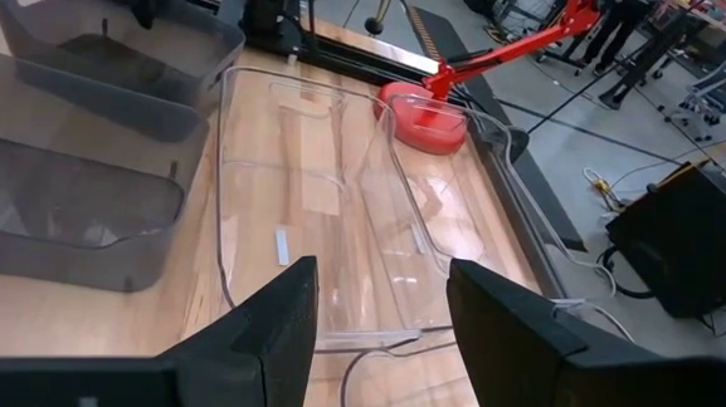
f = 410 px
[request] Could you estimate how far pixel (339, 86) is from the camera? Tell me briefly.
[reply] Pixel (339, 86) sits 622 millimeters from the camera.
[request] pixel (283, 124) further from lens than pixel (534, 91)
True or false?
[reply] False
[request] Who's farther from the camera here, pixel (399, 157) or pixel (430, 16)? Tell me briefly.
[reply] Looking at pixel (399, 157) and pixel (430, 16), the one further back is pixel (430, 16).
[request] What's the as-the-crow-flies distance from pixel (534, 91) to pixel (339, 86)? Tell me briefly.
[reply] Pixel (534, 91) and pixel (339, 86) are 3415 millimeters apart.
